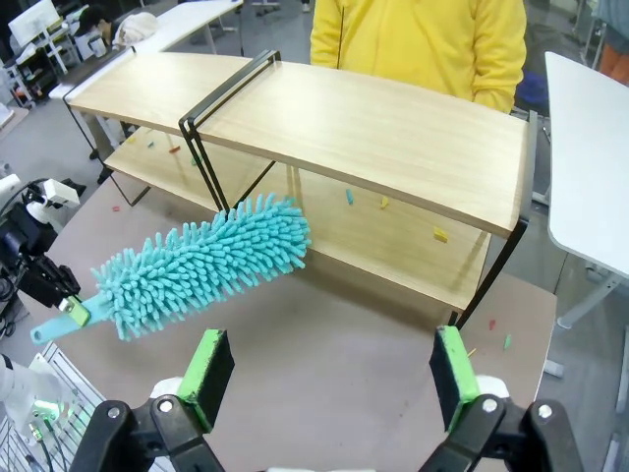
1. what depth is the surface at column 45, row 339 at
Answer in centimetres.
about 37 cm
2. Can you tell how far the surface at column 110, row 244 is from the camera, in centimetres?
about 78 cm
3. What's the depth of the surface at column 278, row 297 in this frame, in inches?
about 26 in
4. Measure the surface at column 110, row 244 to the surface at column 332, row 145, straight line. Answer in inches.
about 26 in
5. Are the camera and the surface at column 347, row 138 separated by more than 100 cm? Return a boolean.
false
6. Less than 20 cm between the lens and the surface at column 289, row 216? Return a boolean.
false
